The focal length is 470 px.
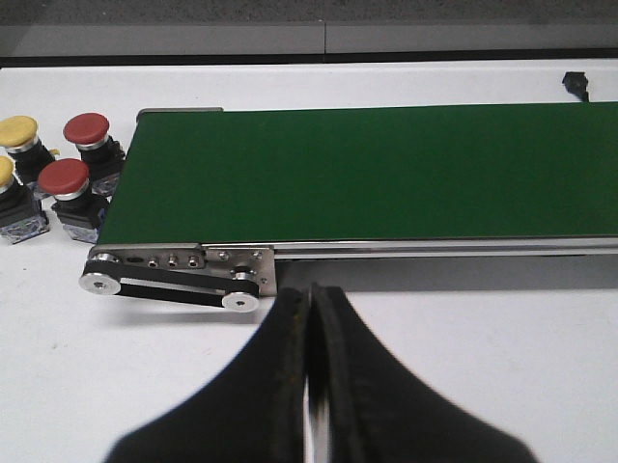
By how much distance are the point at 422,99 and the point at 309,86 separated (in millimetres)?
135

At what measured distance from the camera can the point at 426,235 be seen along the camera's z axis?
1.128 feet

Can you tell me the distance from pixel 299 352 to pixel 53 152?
45.0 centimetres

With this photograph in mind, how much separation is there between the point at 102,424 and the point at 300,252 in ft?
0.593

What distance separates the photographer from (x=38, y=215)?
1.389 ft

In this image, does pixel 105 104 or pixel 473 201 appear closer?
pixel 473 201

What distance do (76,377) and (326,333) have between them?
12.86 inches

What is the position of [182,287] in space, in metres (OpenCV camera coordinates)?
(-0.094, 0.058, 0.350)

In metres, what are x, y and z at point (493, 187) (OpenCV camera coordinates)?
(0.143, -0.017, 0.371)

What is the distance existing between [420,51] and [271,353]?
0.585 meters

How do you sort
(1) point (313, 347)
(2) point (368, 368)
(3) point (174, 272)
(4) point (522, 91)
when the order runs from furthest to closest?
(4) point (522, 91) > (3) point (174, 272) > (1) point (313, 347) > (2) point (368, 368)

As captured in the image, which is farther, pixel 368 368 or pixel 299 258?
pixel 299 258

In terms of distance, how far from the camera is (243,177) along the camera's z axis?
15.14 inches

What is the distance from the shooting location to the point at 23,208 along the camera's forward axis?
1.346 ft

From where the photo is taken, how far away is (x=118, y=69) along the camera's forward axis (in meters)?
0.603

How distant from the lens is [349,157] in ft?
1.302

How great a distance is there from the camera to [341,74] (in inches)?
23.25

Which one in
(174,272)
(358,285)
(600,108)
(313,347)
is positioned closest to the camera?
(313,347)

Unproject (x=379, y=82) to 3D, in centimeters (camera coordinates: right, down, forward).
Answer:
(8.5, -15.6, 57.9)

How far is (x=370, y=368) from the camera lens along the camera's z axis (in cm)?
8.0

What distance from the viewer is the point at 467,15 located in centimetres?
55.8

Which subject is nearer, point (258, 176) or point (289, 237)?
point (289, 237)

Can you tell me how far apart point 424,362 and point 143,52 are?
0.502 metres
